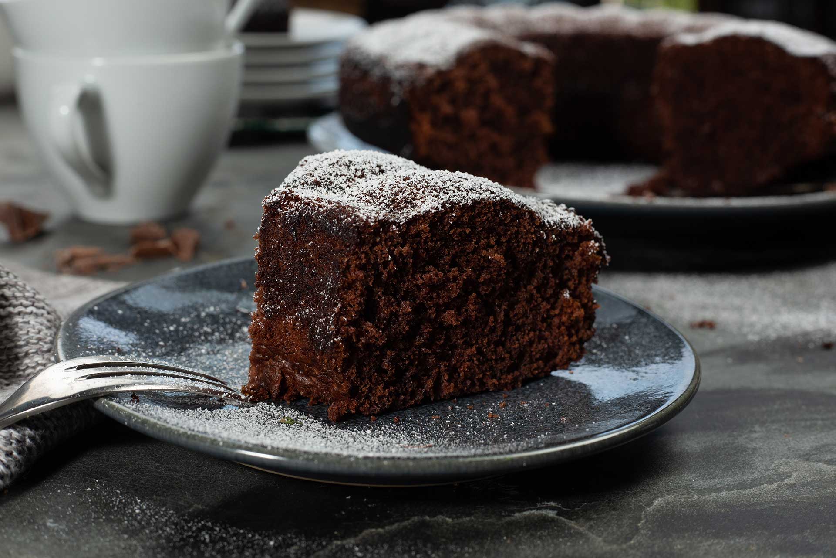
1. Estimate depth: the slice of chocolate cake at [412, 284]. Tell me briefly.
The camera is 418 mm from the slice of chocolate cake at [412, 284].
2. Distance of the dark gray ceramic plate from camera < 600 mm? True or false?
true
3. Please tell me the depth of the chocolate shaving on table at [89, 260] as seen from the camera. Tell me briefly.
It's roughly 561 mm from the lens.
